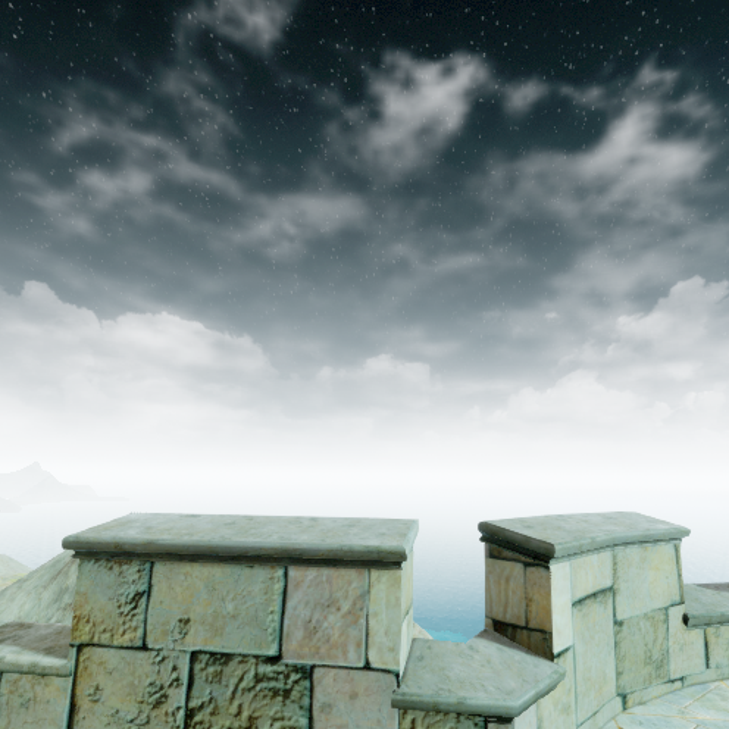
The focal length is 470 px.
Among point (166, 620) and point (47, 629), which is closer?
point (166, 620)

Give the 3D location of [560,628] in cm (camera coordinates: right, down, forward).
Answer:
(139, 189, 303)

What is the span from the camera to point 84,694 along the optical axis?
3047 millimetres

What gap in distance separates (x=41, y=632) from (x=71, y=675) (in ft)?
2.45

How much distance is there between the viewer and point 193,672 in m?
2.92

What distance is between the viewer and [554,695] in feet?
9.36

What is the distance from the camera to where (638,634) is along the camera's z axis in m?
3.65

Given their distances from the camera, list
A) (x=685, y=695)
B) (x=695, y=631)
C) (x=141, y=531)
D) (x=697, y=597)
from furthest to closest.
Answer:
(x=697, y=597) > (x=695, y=631) > (x=685, y=695) > (x=141, y=531)

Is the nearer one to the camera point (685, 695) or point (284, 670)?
point (284, 670)

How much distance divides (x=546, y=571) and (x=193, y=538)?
242 centimetres

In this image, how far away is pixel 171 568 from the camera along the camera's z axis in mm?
3124

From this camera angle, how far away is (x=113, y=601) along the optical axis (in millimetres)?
3157

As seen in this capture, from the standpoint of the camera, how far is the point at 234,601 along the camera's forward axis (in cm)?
297

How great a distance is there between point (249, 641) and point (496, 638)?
173 centimetres

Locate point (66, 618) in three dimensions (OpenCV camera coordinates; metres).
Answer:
(-19.87, 17.53, 32.01)

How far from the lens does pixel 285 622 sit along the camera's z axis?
286cm

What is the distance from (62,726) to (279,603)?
1.67m

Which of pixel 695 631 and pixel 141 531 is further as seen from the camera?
pixel 695 631

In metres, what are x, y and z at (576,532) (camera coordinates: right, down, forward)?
(1.71, 1.39, 3.51)

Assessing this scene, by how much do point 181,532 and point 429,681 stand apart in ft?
6.25

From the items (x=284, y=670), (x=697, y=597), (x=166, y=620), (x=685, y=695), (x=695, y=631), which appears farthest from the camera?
(x=697, y=597)

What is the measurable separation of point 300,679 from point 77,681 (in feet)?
5.04

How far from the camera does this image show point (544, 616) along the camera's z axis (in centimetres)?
302
